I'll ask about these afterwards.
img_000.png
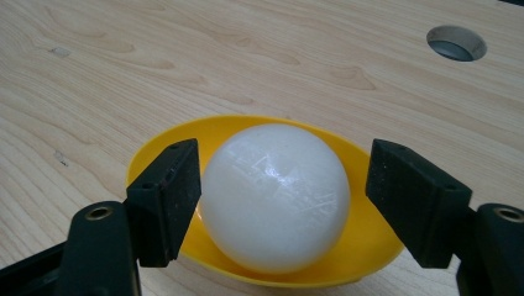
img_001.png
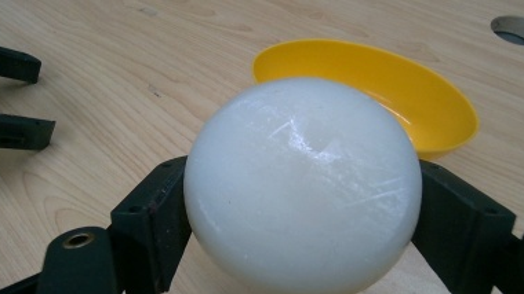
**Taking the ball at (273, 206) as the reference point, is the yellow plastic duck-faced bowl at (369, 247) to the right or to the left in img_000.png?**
right

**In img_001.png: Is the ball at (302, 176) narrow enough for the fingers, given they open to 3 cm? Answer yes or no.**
No.

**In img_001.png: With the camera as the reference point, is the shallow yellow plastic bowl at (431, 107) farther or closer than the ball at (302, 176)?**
farther

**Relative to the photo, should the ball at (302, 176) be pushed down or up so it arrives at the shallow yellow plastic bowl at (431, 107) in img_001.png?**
up

